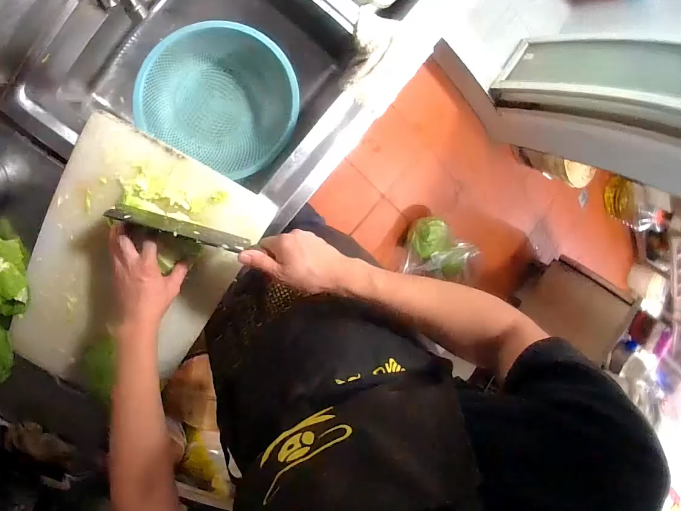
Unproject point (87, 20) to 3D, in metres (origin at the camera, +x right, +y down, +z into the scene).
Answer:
(-0.359, -0.369, 0.390)

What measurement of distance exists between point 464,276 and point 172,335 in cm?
118.8

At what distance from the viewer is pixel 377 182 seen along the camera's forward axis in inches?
54.37

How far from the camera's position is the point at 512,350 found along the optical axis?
37.2cm

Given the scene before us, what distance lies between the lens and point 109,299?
52.3 centimetres

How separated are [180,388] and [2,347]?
64.7cm

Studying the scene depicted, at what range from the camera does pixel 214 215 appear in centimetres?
55.7

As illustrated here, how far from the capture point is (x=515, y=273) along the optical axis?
68.98 inches

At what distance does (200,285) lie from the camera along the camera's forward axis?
23.02 inches

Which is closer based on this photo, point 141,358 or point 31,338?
point 141,358

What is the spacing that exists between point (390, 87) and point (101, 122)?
474mm

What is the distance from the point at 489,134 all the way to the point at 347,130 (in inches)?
43.35

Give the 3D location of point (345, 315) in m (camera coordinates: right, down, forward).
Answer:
(0.007, 0.076, 0.477)

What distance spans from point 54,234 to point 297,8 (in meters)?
0.638

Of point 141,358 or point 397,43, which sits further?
point 397,43

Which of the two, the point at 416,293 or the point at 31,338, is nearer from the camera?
the point at 416,293

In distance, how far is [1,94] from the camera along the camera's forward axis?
0.343m

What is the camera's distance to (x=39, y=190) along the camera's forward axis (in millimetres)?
451

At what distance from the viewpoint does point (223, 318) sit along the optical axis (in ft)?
2.181

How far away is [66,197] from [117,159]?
4.07 inches

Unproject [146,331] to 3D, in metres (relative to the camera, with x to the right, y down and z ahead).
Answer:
(-0.246, 0.102, 0.429)
